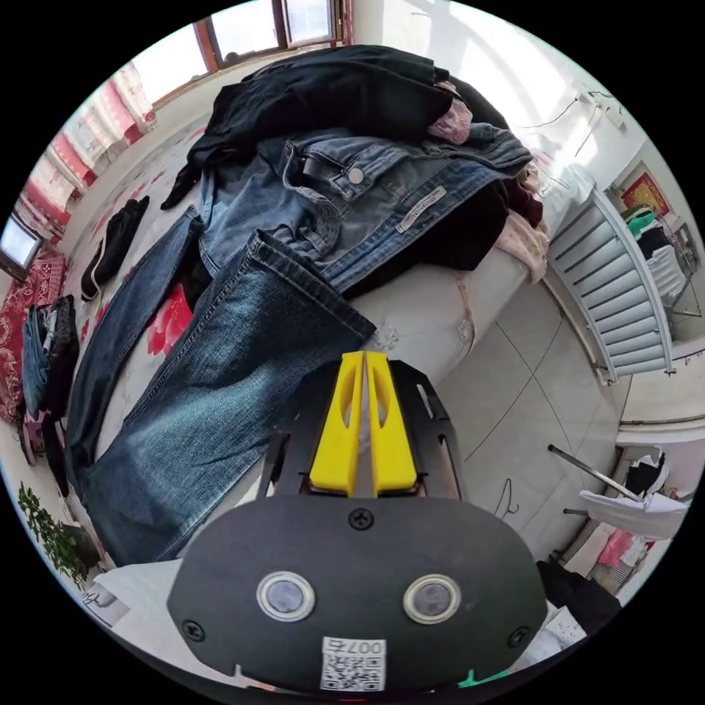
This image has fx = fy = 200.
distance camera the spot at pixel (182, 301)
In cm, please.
approximately 30.8 cm
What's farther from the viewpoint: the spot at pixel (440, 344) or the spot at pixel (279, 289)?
the spot at pixel (440, 344)
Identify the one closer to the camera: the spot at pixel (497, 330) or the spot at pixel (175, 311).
the spot at pixel (175, 311)
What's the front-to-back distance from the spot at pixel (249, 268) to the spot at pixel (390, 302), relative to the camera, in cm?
approximately 5.4 cm
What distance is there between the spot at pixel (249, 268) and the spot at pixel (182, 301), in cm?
approximately 20.6 cm
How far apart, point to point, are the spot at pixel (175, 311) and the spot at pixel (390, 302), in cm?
approximately 40.3 cm
